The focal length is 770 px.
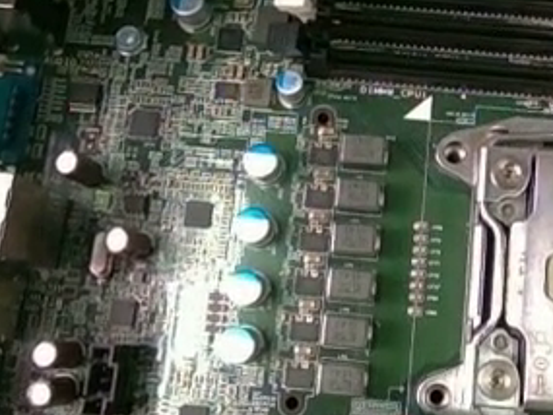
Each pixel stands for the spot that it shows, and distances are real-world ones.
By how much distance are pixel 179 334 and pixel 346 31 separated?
0.081 m

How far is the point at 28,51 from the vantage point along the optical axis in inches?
7.76

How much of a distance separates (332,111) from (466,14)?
4.1 centimetres

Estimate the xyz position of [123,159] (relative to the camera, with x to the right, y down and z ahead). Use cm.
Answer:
(-3.6, -1.2, 19.1)

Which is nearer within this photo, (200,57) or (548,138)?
(548,138)

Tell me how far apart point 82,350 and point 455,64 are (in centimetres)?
10.8

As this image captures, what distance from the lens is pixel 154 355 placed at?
0.182 metres

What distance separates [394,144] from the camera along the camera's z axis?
18.1cm

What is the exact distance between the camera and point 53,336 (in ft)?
0.612

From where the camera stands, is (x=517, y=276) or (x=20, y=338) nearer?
(x=517, y=276)

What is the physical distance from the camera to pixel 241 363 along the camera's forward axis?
172 mm

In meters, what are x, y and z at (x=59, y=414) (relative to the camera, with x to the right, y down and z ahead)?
(-0.047, 0.046, 0.183)

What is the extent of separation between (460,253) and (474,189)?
1.5 cm

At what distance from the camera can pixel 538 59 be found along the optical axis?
0.584ft

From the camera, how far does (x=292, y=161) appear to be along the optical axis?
0.184m

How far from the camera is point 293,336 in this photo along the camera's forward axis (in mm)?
178

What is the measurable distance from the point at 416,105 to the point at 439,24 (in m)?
0.021

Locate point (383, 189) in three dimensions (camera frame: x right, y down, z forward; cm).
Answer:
(2.5, -0.4, 17.8)

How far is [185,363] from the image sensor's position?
7.12 inches

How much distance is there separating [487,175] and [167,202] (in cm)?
7.5

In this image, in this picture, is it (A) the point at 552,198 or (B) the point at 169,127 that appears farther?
(B) the point at 169,127
